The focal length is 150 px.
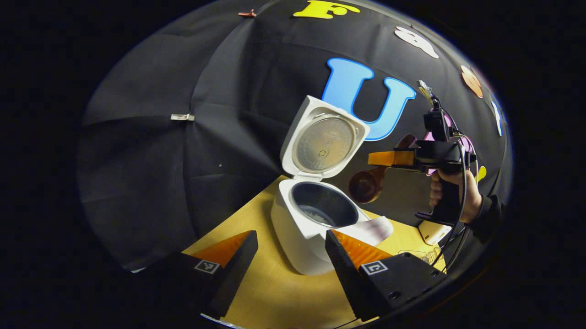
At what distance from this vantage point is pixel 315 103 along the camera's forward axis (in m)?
0.302

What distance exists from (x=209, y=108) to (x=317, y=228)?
0.611 m

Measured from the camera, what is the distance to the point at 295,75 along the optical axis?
1.432ft

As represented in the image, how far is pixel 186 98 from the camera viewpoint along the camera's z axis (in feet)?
1.285

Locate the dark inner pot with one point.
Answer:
(323, 210)

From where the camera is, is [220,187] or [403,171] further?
[220,187]

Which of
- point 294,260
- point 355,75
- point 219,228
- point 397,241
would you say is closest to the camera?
point 294,260

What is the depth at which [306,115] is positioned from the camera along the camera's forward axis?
31.6 centimetres

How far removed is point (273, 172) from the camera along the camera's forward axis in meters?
0.763

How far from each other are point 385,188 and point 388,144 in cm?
23.5

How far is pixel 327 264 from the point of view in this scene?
0.689ft

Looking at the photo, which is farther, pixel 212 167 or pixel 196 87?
pixel 212 167

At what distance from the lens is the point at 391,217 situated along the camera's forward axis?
0.628 meters

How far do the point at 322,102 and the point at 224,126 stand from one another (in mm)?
446

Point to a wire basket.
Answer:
(423,256)

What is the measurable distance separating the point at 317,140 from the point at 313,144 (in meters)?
0.016

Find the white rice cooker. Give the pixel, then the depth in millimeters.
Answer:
(293, 238), 269 millimeters

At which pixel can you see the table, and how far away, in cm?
(256,219), 41.2 cm

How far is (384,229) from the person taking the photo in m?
0.252

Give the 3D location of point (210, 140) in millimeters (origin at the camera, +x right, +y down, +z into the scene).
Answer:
(-353, -137, 555)

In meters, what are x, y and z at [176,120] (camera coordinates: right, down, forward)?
(-0.443, -0.207, 0.405)
